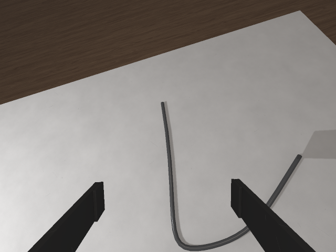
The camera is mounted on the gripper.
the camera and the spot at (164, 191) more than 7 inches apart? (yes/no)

yes

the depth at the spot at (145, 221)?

It's 10.9 inches away.

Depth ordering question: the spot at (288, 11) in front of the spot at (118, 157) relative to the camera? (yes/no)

no

